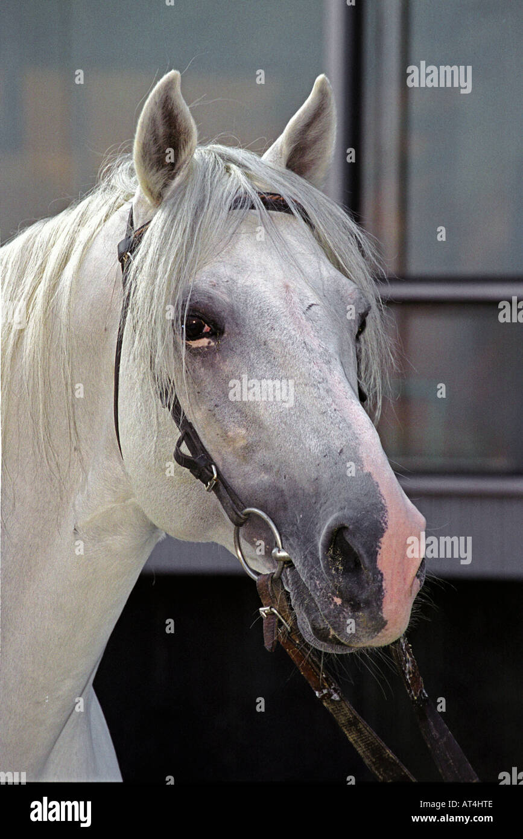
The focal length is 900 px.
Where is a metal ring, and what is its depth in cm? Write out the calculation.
Pixel: (277, 550)
Edge pixels: (247, 507), (275, 579)
Apparent size = √((275 − 247)² + (579 − 507)²) = 77 px
Actual size ≈ 7.5 cm
Distance from the camera = focal length × actual size ÷ apparent size = 900 × 7.5 ÷ 77 = 87.7 cm
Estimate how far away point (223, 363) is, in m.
0.88
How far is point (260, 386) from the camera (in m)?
0.86
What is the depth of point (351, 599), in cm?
82.2
